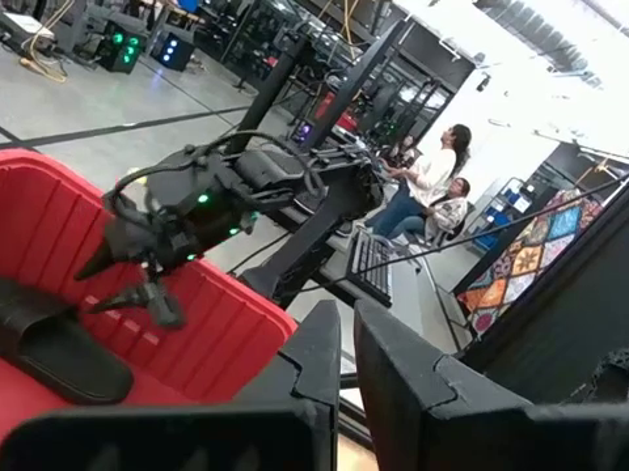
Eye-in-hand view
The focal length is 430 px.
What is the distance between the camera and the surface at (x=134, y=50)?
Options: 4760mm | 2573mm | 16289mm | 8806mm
4760mm
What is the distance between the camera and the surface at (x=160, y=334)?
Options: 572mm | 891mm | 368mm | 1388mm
572mm
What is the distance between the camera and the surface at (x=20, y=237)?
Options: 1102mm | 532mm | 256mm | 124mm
532mm
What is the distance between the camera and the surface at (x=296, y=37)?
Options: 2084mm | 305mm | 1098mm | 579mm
1098mm
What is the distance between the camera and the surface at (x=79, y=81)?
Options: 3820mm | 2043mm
3820mm
